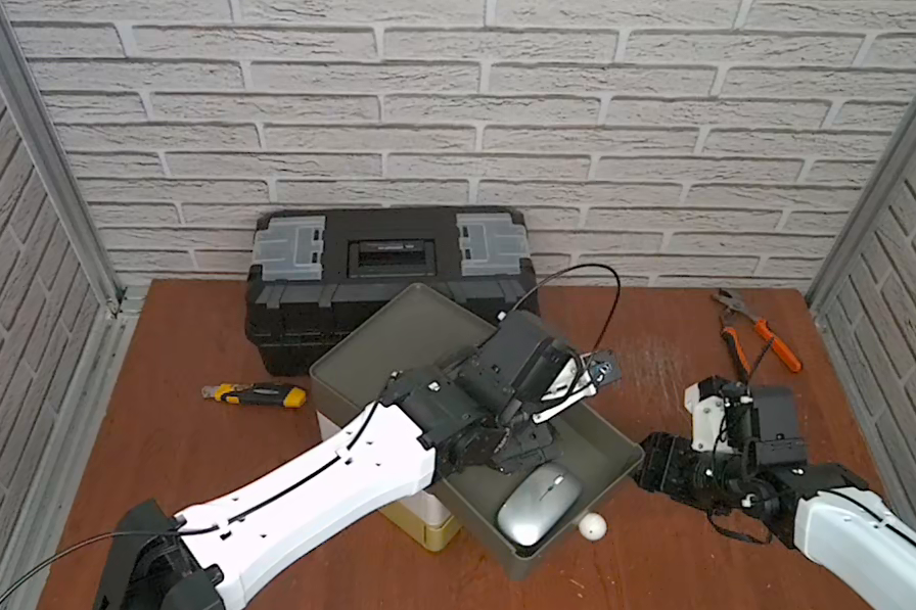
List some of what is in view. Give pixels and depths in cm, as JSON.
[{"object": "yellow black utility knife", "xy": [230, 392], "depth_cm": 108.5}, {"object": "orange handled pliers", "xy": [730, 312], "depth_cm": 120.7}]
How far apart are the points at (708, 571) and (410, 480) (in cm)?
56.7
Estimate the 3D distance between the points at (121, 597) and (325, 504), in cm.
14.2
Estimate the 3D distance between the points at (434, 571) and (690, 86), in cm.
71.9
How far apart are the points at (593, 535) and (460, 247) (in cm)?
45.5
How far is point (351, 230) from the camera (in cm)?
107.3
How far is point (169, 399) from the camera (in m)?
1.10
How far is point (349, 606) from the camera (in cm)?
90.2
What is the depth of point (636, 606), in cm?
90.4
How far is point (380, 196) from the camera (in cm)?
112.6
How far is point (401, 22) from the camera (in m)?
0.92
